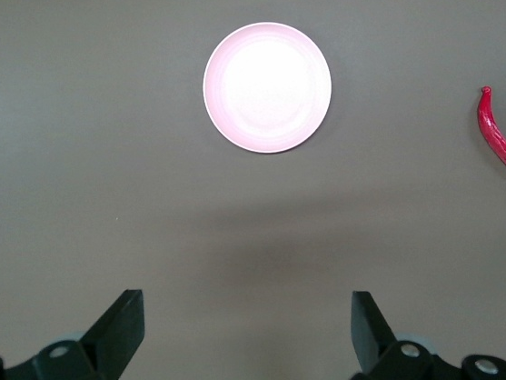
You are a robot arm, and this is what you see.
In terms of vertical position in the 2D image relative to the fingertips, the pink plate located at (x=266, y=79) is further up.
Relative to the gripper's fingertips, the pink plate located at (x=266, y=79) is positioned 3 mm to the right, 163 mm up and 407 mm forward.
